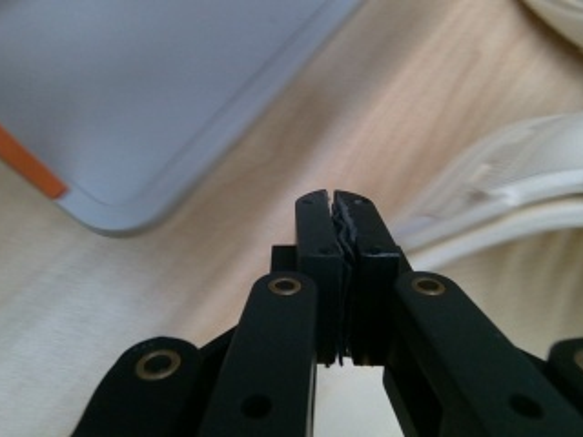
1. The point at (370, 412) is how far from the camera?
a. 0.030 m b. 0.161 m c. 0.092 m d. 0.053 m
b
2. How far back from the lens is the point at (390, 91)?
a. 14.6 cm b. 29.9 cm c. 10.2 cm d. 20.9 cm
d
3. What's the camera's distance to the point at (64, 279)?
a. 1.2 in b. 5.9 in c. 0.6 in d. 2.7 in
b
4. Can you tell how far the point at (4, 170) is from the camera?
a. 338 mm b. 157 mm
b
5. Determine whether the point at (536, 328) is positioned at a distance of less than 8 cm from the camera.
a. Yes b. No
b
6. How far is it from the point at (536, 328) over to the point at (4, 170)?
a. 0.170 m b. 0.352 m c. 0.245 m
c
